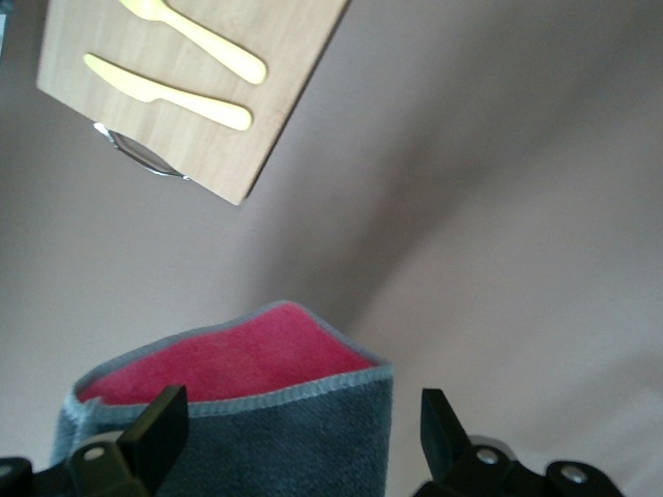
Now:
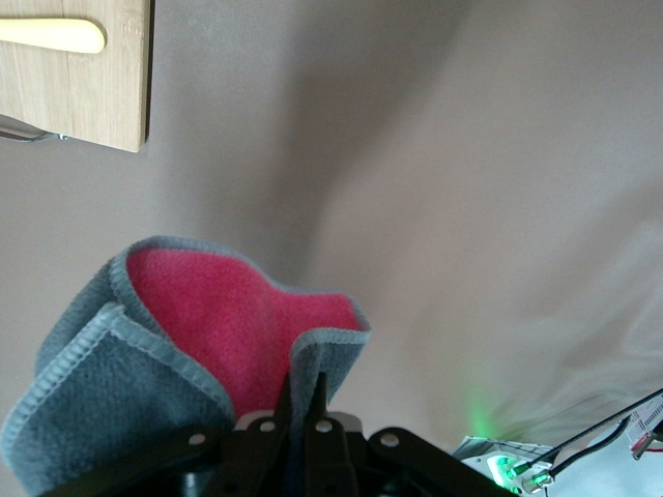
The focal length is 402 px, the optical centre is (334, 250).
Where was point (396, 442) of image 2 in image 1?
on the gripper
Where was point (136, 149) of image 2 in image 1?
[237, 203]
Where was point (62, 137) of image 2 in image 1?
[186, 178]
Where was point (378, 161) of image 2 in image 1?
[426, 267]
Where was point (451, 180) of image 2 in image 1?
[482, 300]
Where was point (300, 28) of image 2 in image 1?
[396, 153]
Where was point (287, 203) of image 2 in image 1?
[340, 279]
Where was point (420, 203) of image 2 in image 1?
[451, 311]
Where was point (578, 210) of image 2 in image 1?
[589, 358]
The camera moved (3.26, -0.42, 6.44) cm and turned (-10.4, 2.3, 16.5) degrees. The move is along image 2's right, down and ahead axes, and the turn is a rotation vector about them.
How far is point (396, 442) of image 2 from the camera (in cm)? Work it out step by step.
Same point in image 1: it moves with the camera, so can't triangulate
Depth ≈ 10.8 cm
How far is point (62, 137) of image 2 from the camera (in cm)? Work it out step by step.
Same point in image 1: (186, 178)
Lens distortion: small
With the camera's turn undone = (186, 178) rotated by (10.4, -2.3, -16.5) degrees = (135, 150)
Parallax in x = 135 - 62 = 73 px
Pixels from centre = 135 - 334 = -199 px
Depth = (focal length * move right - pixels from centre * move ahead) / parallax = (402 * 3.26 - (-199) * 6.44) / 73 = (1310.52 - (-1281.56)) / 73 = 2592.08 / 73 = 35.5 cm
